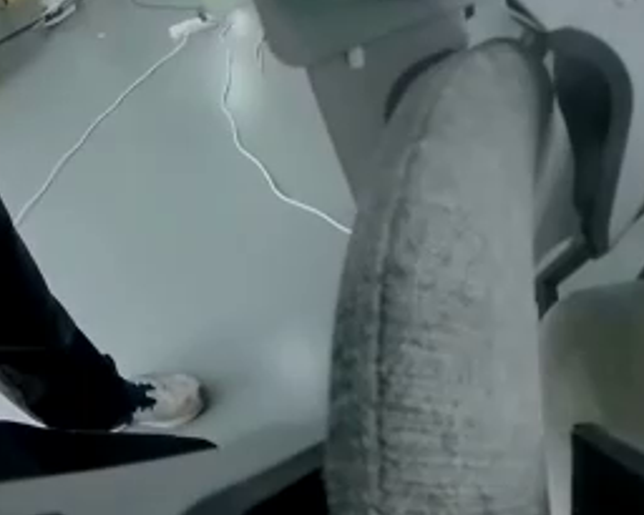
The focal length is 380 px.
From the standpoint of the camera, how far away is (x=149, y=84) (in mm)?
1525

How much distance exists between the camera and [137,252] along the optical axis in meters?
1.114

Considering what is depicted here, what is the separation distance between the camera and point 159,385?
867 millimetres

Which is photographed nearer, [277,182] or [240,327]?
[240,327]

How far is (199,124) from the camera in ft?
4.461

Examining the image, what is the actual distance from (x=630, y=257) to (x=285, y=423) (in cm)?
111.4

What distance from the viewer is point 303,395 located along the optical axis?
859 millimetres

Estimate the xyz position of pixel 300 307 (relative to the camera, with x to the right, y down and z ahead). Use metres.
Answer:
(-0.054, 0.122, 0.966)

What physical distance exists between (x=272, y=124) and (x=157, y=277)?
61.9 centimetres

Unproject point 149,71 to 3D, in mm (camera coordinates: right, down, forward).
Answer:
(-772, -749, 1576)

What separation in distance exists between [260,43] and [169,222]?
0.951m

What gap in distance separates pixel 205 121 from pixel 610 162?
56.42 inches

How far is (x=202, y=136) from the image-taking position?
132.4 cm

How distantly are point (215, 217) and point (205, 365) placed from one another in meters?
0.418

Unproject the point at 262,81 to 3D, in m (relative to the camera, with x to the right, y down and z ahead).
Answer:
(-0.259, -0.667, 1.455)

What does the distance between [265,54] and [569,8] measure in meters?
1.709

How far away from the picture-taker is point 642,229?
96.8cm

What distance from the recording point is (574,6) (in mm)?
81

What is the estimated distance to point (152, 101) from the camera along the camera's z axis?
1459mm
